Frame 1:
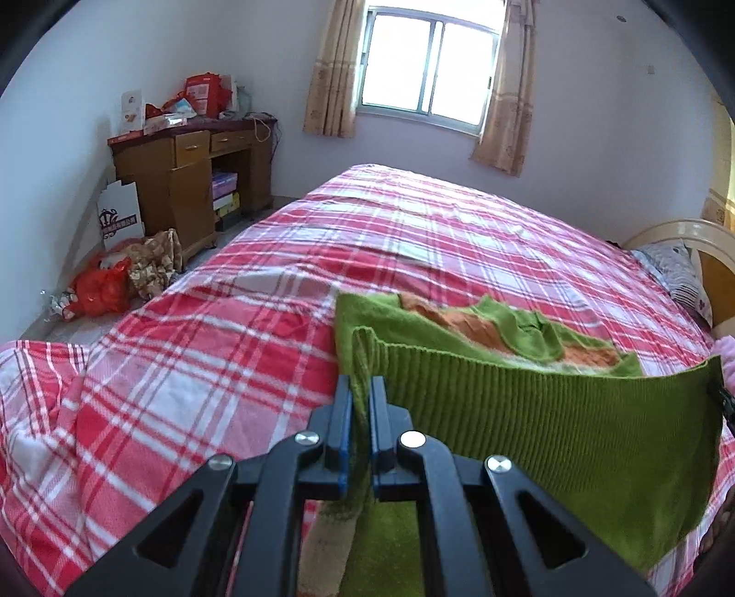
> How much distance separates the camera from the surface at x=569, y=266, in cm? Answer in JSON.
{"result_cm": 55.8}
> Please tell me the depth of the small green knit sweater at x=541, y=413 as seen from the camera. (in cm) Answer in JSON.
{"result_cm": 14.9}
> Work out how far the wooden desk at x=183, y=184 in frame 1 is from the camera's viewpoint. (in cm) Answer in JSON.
{"result_cm": 113.0}
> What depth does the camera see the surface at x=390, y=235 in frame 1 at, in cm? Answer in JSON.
{"result_cm": 46.1}
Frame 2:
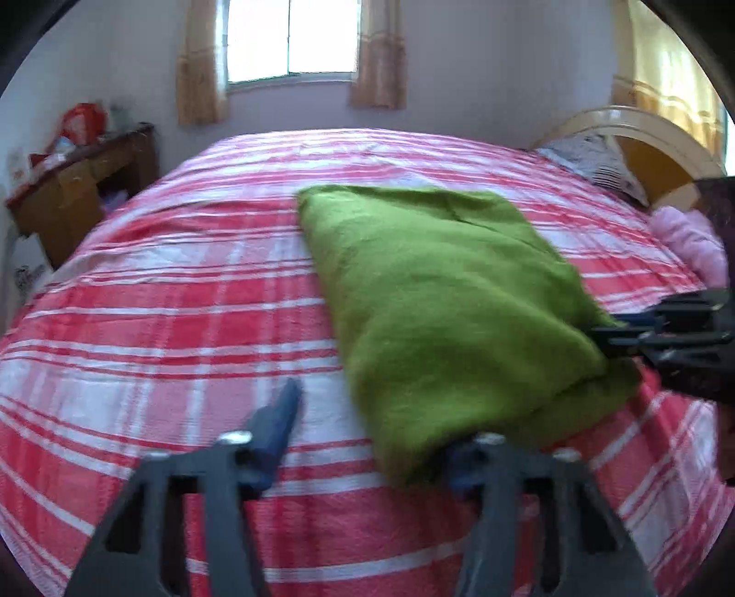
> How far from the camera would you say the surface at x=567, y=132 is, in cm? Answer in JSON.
{"result_cm": 111.2}
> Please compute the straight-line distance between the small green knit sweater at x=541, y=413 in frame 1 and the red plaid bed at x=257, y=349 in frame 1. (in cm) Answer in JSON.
{"result_cm": 22.0}
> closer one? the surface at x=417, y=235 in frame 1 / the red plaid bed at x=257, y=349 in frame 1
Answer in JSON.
{"result": "red plaid bed at x=257, y=349 in frame 1"}
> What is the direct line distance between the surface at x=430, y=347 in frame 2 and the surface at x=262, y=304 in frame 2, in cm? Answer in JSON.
{"result_cm": 13.7}
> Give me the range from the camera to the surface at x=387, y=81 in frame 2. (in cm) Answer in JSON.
{"result_cm": 145.2}
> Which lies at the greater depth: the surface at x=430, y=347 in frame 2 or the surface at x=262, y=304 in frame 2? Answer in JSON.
{"result": "surface at x=262, y=304 in frame 2"}
